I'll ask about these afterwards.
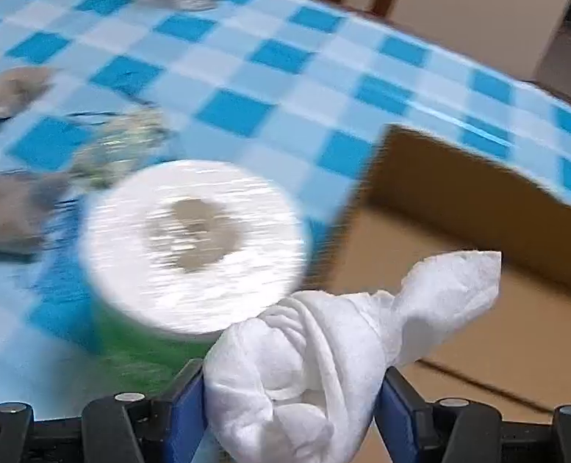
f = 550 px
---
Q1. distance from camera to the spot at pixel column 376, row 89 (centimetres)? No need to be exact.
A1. I'd estimate 52 centimetres.

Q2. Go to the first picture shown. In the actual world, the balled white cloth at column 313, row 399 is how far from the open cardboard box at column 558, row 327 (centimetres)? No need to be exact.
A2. That's roughly 29 centimetres.

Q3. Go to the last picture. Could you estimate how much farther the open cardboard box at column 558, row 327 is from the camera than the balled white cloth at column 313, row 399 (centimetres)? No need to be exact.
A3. 22 centimetres, approximately.

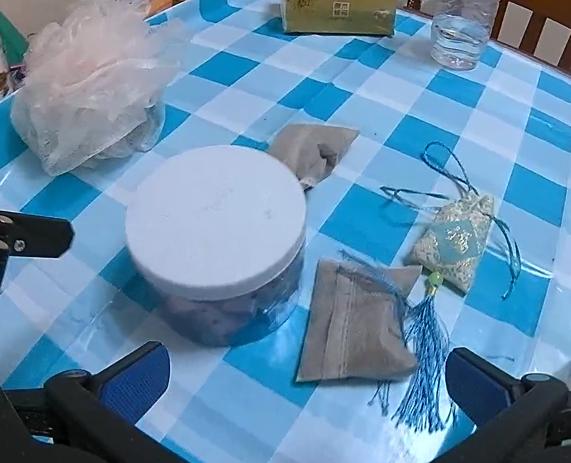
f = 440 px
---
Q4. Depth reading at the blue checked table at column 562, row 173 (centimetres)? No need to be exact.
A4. 35 centimetres, roughly.

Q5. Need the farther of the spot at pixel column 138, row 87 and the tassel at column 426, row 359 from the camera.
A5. Looks like the spot at pixel column 138, row 87.

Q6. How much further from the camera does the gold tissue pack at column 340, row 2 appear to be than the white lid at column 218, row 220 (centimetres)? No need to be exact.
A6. 23 centimetres more distance.

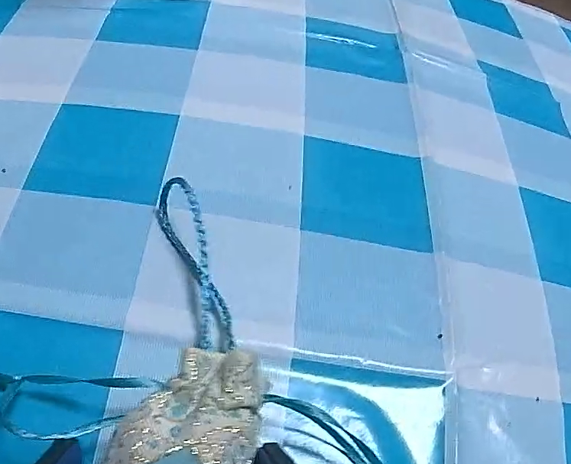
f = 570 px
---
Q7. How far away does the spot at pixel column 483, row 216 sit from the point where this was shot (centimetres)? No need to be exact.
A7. It's 25 centimetres away.

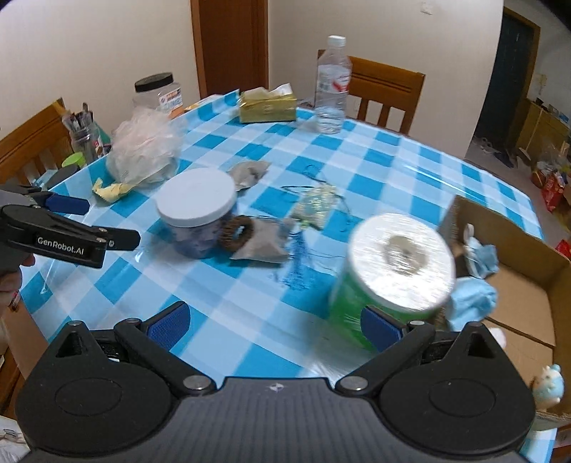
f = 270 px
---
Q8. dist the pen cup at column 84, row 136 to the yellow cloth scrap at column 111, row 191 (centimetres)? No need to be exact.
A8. Around 15 centimetres, point to point.

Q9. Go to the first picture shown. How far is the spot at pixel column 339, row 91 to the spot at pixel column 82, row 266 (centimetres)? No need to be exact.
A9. I'd say 30 centimetres.

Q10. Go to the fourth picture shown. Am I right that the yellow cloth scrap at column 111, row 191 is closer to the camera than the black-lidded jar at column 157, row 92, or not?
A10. Yes.

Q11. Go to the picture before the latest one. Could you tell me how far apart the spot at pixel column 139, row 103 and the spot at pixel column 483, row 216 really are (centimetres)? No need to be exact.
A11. Somewhere around 16 centimetres.

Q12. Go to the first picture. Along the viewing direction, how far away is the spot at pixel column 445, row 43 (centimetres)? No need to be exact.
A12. It's roughly 203 centimetres from the lens.

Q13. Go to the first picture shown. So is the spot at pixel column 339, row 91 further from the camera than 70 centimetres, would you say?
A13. No.

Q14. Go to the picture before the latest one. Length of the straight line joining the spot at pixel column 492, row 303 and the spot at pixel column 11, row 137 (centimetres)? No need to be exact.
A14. Looks like 21 centimetres.

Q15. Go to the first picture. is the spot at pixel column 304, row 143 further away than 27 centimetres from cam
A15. Yes.

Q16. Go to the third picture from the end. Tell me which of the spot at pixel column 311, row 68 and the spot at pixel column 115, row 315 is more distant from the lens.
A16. The spot at pixel column 311, row 68.

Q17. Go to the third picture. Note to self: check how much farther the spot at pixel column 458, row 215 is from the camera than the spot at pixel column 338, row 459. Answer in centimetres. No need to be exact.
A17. 8 centimetres behind.

